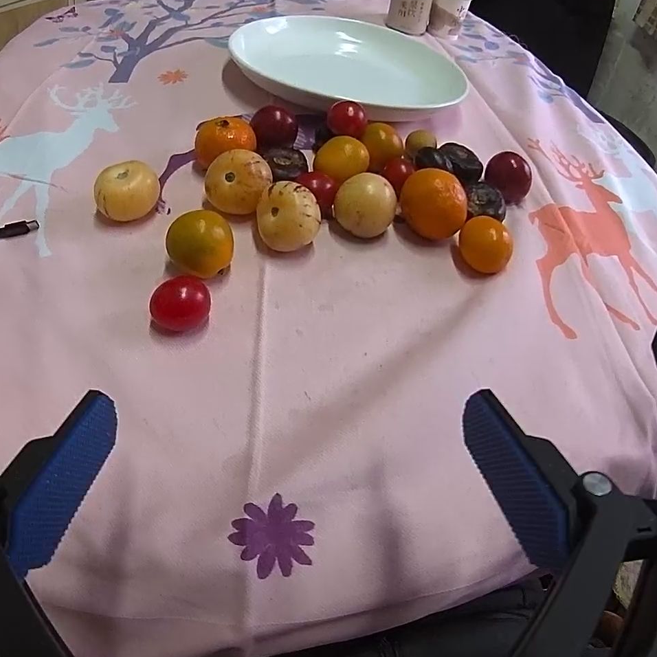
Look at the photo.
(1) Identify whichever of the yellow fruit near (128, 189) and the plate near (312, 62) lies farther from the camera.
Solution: the plate
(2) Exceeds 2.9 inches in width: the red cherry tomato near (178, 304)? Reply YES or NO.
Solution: NO
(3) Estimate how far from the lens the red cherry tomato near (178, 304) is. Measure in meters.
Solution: around 0.202 meters
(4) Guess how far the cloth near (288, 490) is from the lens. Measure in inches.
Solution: around 6.4 inches
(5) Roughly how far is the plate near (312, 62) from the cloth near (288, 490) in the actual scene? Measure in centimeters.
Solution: around 42.8 centimeters
